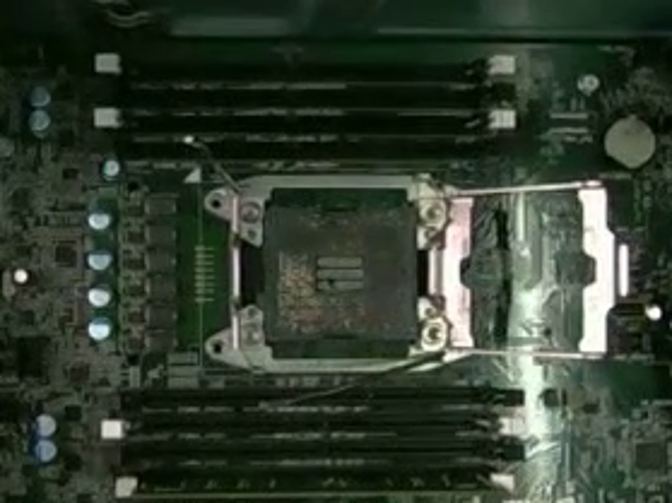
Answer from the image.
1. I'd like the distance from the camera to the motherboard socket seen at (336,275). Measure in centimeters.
Its depth is about 36.9 centimeters.
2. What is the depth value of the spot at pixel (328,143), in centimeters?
The depth is 37.2 centimeters.
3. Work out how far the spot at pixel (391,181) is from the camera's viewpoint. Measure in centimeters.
Estimated at 37.5 centimeters.
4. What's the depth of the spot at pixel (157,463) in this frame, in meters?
It's roughly 0.352 meters from the lens.
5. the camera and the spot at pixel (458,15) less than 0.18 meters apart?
No.
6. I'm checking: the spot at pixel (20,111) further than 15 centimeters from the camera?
Yes.
